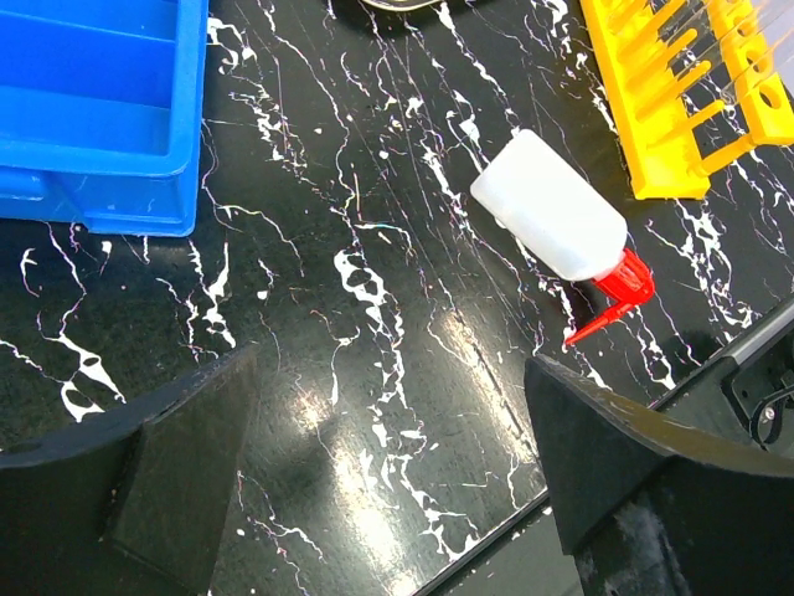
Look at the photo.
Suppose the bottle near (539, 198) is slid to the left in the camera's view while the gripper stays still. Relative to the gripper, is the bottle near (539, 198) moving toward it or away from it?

toward it

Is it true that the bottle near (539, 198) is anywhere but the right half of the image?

no

